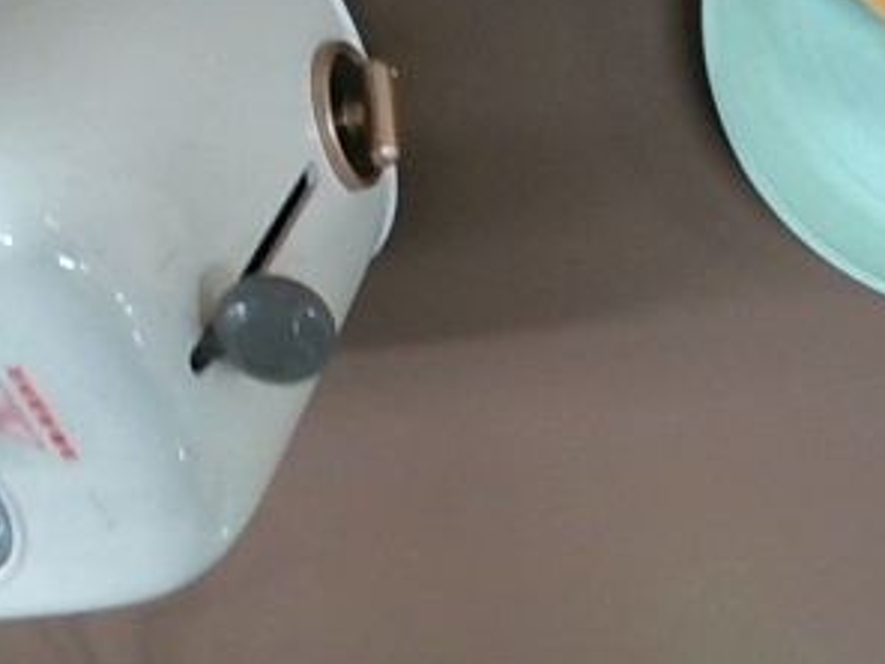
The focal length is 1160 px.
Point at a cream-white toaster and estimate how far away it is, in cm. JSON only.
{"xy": [16, 216], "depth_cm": 20.5}
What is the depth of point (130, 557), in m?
0.247
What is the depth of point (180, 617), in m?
0.532
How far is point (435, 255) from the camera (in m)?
0.383
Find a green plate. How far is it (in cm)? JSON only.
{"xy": [793, 94], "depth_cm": 31.9}
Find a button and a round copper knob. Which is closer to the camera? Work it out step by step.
Button: at (270, 324), depth: about 22.2 cm
Round copper knob: at (357, 118), depth: about 30.5 cm
Depths: 22.2 < 30.5
Answer: button
